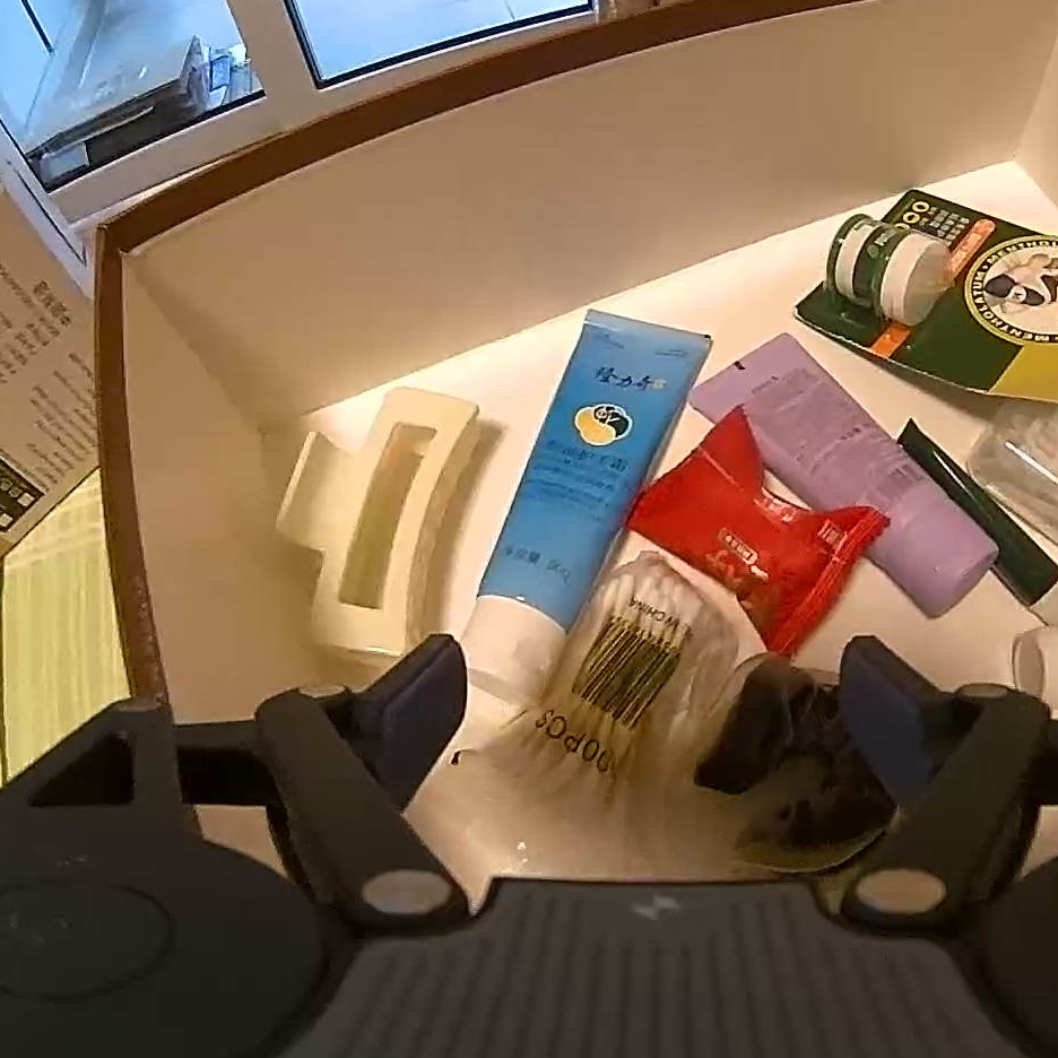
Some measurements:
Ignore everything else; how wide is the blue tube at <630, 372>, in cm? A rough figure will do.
3 cm
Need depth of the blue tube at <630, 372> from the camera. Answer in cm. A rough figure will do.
28 cm
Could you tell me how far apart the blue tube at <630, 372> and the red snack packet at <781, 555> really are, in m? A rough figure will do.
0.09 m
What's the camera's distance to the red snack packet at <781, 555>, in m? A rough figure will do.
0.23 m
